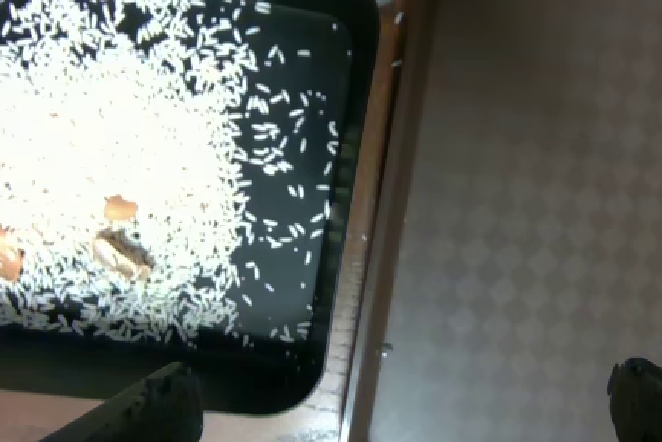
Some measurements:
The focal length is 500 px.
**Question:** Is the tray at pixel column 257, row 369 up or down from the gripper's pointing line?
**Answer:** down

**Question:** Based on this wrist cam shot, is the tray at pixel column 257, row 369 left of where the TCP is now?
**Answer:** yes

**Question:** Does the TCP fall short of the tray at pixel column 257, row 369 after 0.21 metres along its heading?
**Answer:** no

